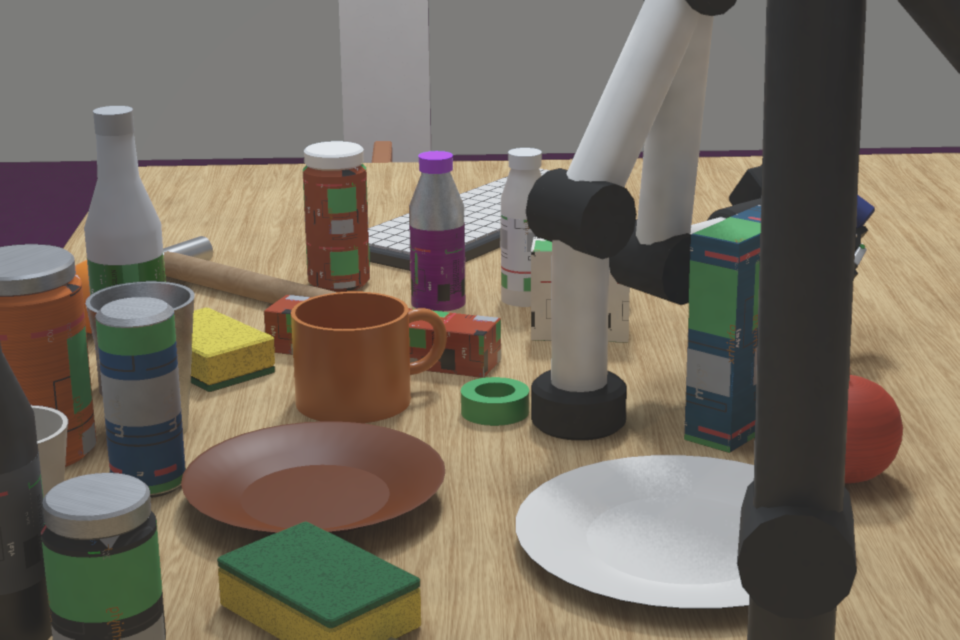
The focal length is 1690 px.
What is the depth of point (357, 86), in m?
3.550
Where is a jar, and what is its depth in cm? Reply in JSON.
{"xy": [102, 560], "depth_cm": 94.0}
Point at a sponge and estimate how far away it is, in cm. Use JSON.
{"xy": [228, 351], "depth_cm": 137.3}
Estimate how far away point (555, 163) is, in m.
2.057
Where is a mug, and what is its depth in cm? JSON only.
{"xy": [357, 358], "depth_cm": 129.1}
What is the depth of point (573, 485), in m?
1.172
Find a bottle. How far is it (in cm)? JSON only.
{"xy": [437, 237], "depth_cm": 148.3}
